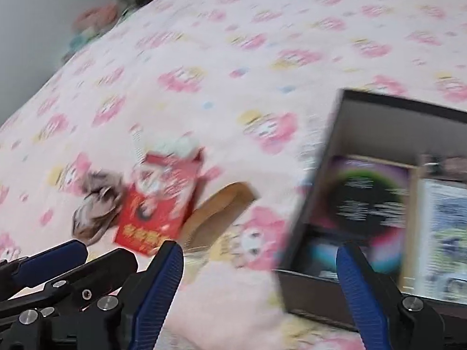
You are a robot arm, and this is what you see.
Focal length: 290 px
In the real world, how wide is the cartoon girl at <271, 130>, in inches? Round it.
Around 3 inches, I'd say.
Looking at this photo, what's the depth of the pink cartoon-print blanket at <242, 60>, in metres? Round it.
Around 0.59 metres.
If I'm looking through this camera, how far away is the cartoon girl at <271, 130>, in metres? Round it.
Looks like 0.44 metres.
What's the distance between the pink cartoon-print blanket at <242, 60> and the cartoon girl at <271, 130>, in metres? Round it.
That's roughly 0.23 metres.
